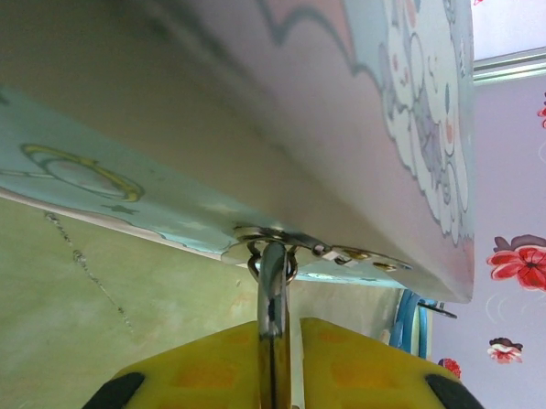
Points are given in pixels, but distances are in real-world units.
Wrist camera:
dist the spot at pixel column 540, row 289 to the spot at pixel column 496, row 103: 0.339 m.
closest between the spot at pixel column 520, row 347 and the spot at pixel column 27, row 359: The spot at pixel column 27, row 359.
the spot at pixel column 496, row 103 range from camera: 0.656 m.
front-most of the spot at pixel column 405, row 339, the spot at pixel column 540, row 289: The spot at pixel column 405, row 339.
